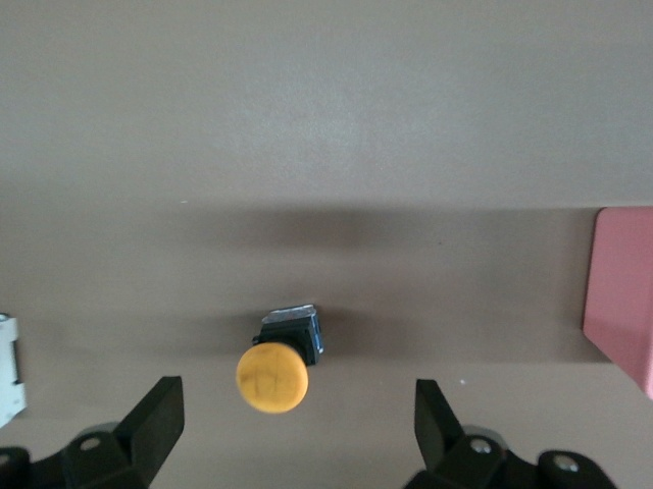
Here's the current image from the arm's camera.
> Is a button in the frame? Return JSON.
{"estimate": true}
